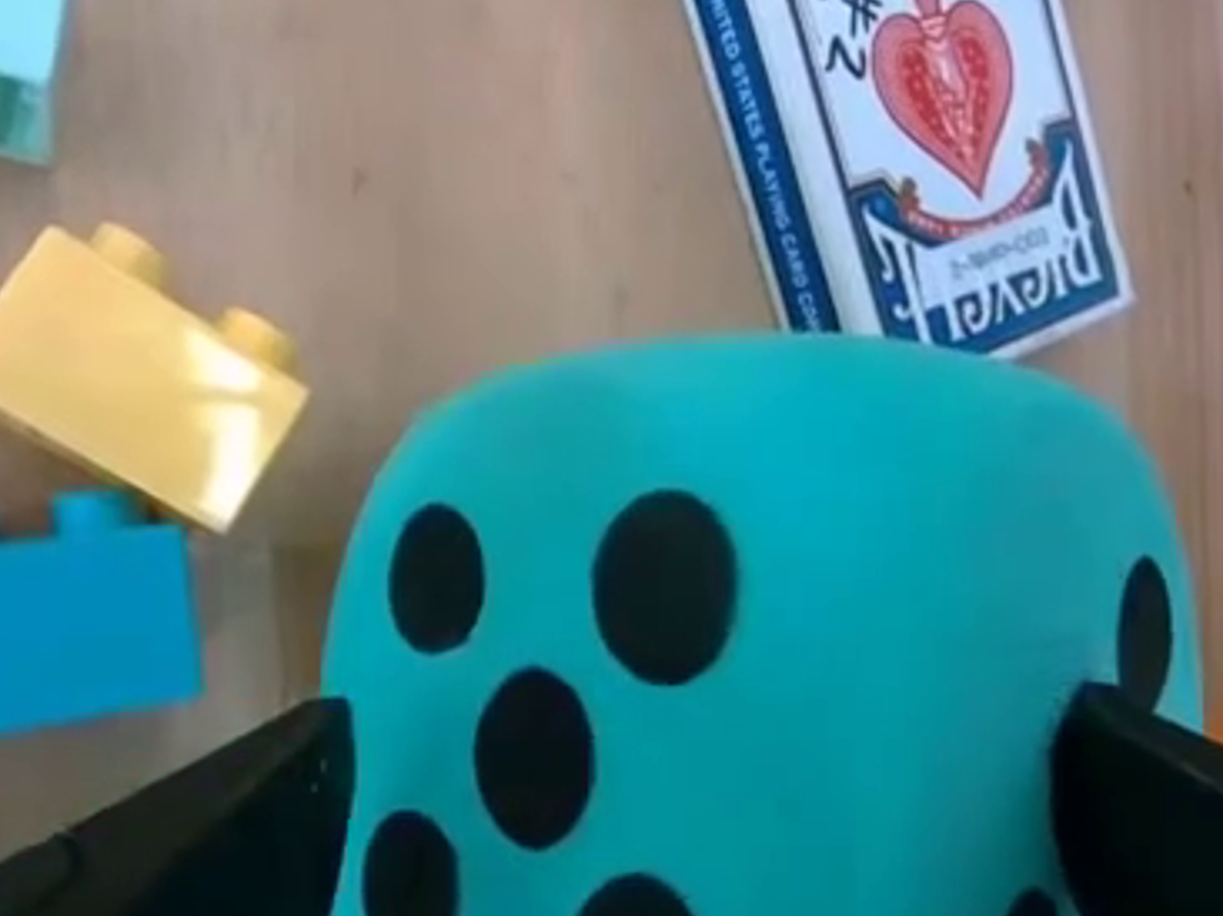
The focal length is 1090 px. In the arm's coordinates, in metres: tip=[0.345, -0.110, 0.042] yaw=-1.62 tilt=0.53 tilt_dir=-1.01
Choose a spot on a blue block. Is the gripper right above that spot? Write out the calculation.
Blue block: pixel (28, 633)
Going straight down, the gripper lands at: (697, 735)
Error right in the image ≈ -0.062 m
Error up in the image ≈ 0.010 m
Image right, in the arm's axes = (cos(yaw), sin(yaw)) = (cos(-1.62), sin(-1.62)) = (-0.049, -0.999)
Image up, in the arm's axes = (-sin(yaw), cos(yaw)) = (0.999, -0.049)
Move = error right · image right + error up · image up = -0.062 · (-0.049, -0.999) + 0.010 · (0.999, -0.049) = (0.013, 0.061) m
Goal = tip + move = (0.345, -0.110) + (0.013, 0.061) = (0.358, -0.049) m
Length of the move = √(0.013² + 0.061²) = 0.062 m
Lined up (within 0.02 m)? 0.062 ≥ 0.02, so no
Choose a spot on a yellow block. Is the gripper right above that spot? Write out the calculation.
Yellow block: pixel (162, 392)
Going straight down, the gripper lands at: (697, 735)
Error right in the image ≈ -0.048 m
Error up in the image ≈ 0.036 m
Image right, in the arm's axes = (cos(yaw), sin(yaw)) = (cos(-1.62), sin(-1.62)) = (-0.049, -0.999)
Image up, in the arm's axes = (-sin(yaw), cos(yaw)) = (0.999, -0.049)
Move = error right · image right + error up · image up = -0.048 · (-0.049, -0.999) + 0.036 · (0.999, -0.049) = (0.038, 0.046) m
Goal = tip + move = (0.345, -0.110) + (0.038, 0.046) = (0.383, -0.064) m
Length of the move = √(0.038² + 0.046²) = 0.060 m
Lined up (within 0.02 m)? 0.060 ≥ 0.02, so no
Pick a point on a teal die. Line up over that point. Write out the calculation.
Teal die: pixel (756, 569)
Going straight down, the gripper lands at: (697, 735)
Error right in the image ≈ -0.006 m, after correcting for the viewing angle (in raw pixels, the point is right of the landing spot)
Error up in the image ≈ 0.019 m
Image right, in the arm's axes = (cos(yaw), sin(yaw)) = (cos(-1.62), sin(-1.62)) = (-0.049, -0.999)
Image up, in the arm's axes = (-sin(yaw), cos(yaw)) = (0.999, -0.049)
Move = error right · image right + error up · image up = -0.006 · (-0.049, -0.999) + 0.019 · (0.999, -0.049) = (0.019, 0.005) m
Goal = tip + move = (0.345, -0.110) + (0.019, 0.005) = (0.364, -0.105) m
Length of the move = √(0.019² + 0.005²) = 0.01965 m
Lined up to begin with (within 0.02 m)? 0.01965 < 0.02, so yes
